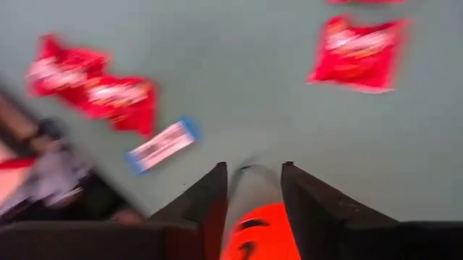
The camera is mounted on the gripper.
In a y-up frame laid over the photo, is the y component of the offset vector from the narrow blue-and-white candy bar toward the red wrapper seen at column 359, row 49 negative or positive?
positive

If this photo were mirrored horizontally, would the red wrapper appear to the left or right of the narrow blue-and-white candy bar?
left

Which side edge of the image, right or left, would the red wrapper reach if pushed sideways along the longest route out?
left

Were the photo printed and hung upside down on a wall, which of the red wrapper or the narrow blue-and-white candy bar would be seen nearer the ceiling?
the narrow blue-and-white candy bar

